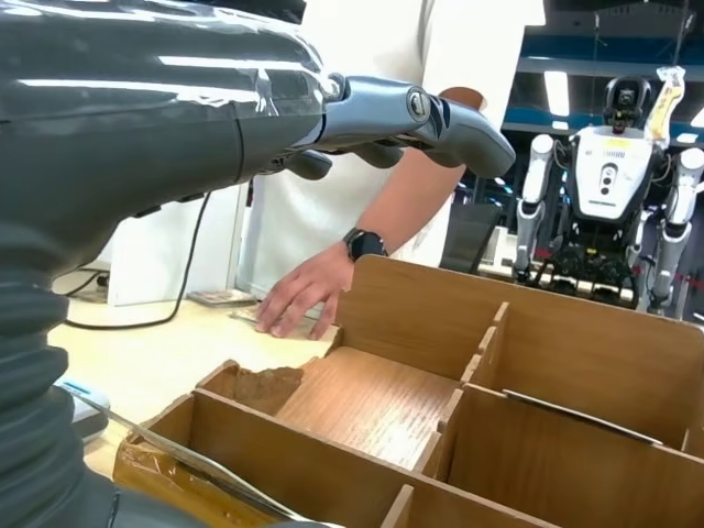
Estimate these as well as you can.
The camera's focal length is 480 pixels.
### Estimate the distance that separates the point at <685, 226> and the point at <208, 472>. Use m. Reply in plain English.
roughly 2.084m

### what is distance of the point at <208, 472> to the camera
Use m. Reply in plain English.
0.158m from the camera.

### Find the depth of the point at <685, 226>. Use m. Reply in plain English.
It's about 1.738m away.

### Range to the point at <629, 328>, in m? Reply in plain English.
That's 0.224m.

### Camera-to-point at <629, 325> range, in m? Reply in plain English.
The point at <629, 325> sits about 0.224m away.

